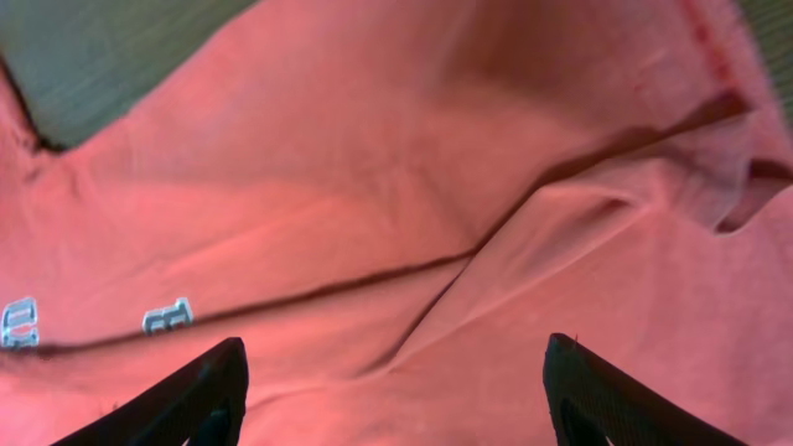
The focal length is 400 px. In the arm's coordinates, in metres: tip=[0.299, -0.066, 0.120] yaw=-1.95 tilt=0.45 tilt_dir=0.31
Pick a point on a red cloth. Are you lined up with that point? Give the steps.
Red cloth: at (423, 181)
Spot straight below the gripper: (464, 266)
Offset right in the image ≈ -0.023 m
Offset up in the image ≈ 0.047 m
Image right, in the arm's axes = (cos(yaw), sin(yaw)) = (cos(-1.95), sin(-1.95)) = (-0.370, -0.929)
Image up, in the arm's axes = (-sin(yaw), cos(yaw)) = (0.929, -0.370)
Move = offset right × image right + offset up × image up = -0.023 × (-0.370, -0.929) + 0.047 × (0.929, -0.370) = (0.052, 0.004) m
New position = tip + move = (0.299, -0.066) + (0.052, 0.004) = (0.351, -0.062) m
Length of the move = √(0.052² + 0.004²) = 0.052 m
Lined up (within 0.02 m)? 0.052 ≥ 0.02, so no
